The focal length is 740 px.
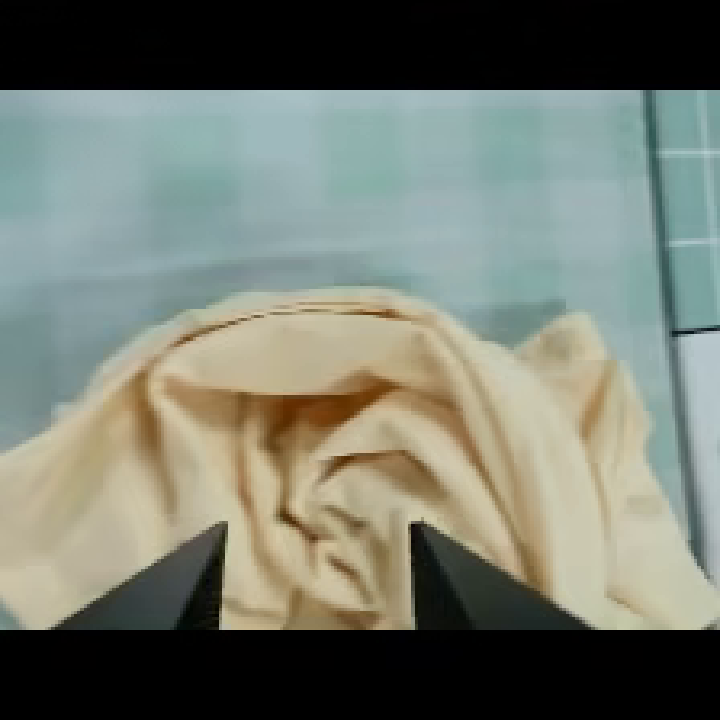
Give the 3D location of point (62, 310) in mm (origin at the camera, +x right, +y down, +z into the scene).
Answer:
(-100, -36, 294)

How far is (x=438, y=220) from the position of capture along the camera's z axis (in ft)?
1.139

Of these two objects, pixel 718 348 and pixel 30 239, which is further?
pixel 718 348

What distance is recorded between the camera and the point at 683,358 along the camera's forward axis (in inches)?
15.74

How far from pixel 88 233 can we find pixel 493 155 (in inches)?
7.69

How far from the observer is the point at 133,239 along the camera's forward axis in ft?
0.992

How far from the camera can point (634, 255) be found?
0.386 meters

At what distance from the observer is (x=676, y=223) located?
39.8 centimetres

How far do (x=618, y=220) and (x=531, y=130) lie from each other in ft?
0.219

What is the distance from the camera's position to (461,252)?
35.1cm

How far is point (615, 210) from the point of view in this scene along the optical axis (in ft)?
1.254

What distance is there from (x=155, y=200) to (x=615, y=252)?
0.234 meters

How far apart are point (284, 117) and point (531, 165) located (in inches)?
5.05

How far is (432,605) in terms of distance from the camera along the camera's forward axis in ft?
0.577

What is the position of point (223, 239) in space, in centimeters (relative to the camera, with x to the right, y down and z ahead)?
(-3.8, -6.9, 31.4)

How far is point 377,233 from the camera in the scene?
33.7 cm

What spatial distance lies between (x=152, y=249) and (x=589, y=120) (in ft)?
0.766

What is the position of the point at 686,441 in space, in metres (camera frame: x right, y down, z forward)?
(0.202, 0.023, 0.399)
